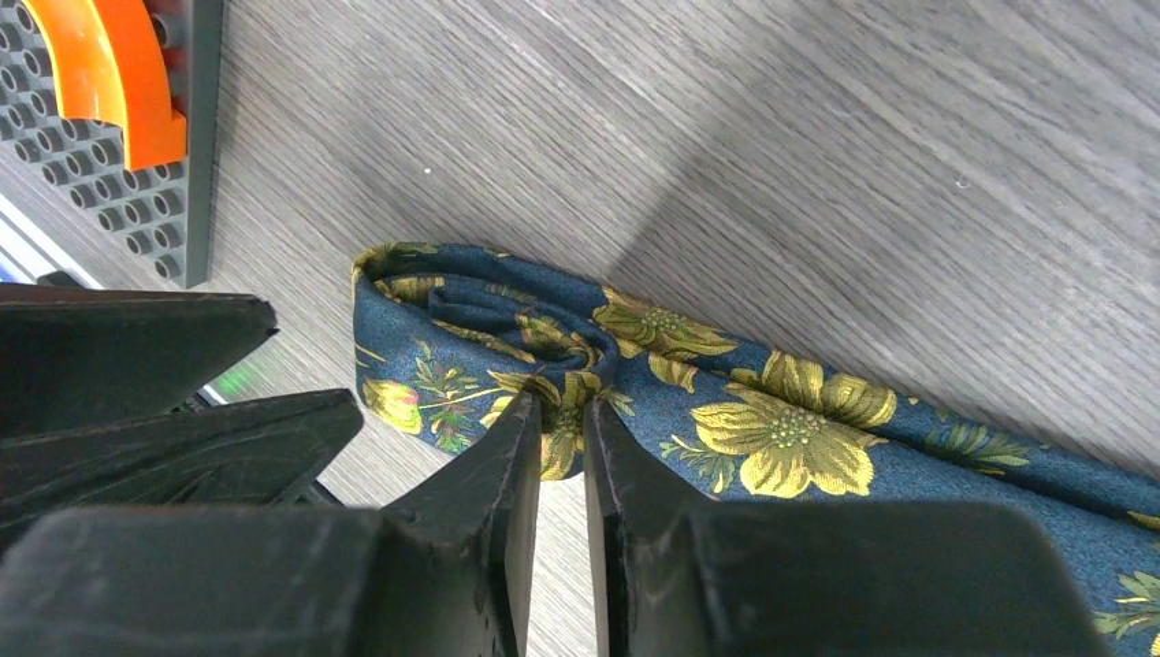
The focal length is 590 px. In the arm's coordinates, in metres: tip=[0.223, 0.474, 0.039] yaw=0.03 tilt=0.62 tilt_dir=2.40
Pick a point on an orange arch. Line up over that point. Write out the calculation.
Orange arch: at (110, 74)
Going straight down, the gripper lands at: (560, 407)
Offset right in the image ~ -0.148 m
Offset up in the image ~ 0.075 m
Image right, in the arm's axes = (cos(yaw), sin(yaw)) = (cos(0.03), sin(0.03)) = (1.000, 0.030)
Image up, in the arm's axes = (-sin(yaw), cos(yaw)) = (-0.030, 1.000)
Move = offset right * image right + offset up * image up = -0.148 * (1.000, 0.030) + 0.075 * (-0.030, 1.000) = (-0.150, 0.071) m
Target = tip + move = (0.223, 0.474) + (-0.150, 0.071) = (0.073, 0.545) m
Distance to move = sqrt((-0.150)**2 + 0.071**2) = 0.166 m
Lined up to begin with (within 0.02 m)? 0.166 >= 0.02, so no
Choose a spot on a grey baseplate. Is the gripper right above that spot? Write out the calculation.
Grey baseplate: at (147, 204)
Going straight down, the gripper lands at: (560, 407)
Offset right in the image ~ -0.184 m
Offset up in the image ~ 0.030 m
Image right, in the arm's axes = (cos(yaw), sin(yaw)) = (cos(0.03), sin(0.03)) = (1.000, 0.030)
Image up, in the arm's axes = (-sin(yaw), cos(yaw)) = (-0.030, 1.000)
Move = offset right * image right + offset up * image up = -0.184 * (1.000, 0.030) + 0.030 * (-0.030, 1.000) = (-0.185, 0.024) m
Target = tip + move = (0.223, 0.474) + (-0.185, 0.024) = (0.038, 0.498) m
Distance to move = sqrt((-0.185)**2 + 0.024**2) = 0.187 m
Lined up (within 0.02 m)? 0.187 >= 0.02, so no
